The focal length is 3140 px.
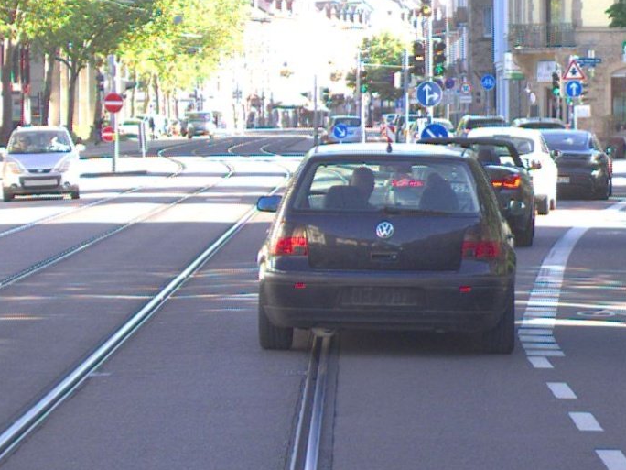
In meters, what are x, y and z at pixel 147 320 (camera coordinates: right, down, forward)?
(-1.26, 0.65, 24.13)

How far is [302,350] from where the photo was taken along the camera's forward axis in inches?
808

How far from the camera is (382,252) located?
19907 millimetres

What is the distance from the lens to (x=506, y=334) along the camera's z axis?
20013 mm

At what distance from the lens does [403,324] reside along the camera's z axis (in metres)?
20.0

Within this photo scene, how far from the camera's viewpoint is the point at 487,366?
1970 cm

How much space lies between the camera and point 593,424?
1599 cm

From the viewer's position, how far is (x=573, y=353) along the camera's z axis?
69.0 feet

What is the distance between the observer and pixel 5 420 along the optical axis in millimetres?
16240

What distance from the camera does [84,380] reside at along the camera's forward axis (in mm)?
18880
